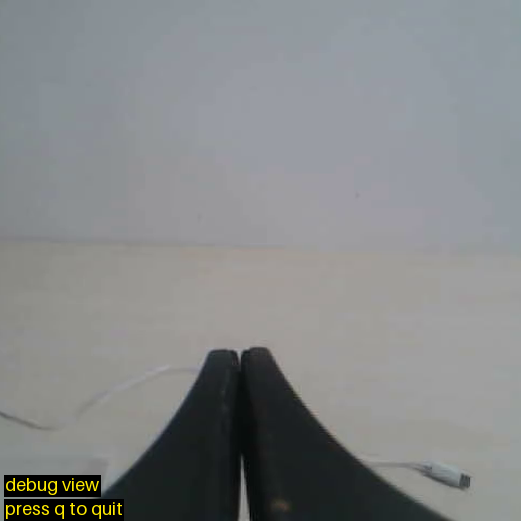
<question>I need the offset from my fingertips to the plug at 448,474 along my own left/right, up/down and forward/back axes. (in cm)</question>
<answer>right by 16 centimeters; down by 22 centimeters; forward by 20 centimeters</answer>
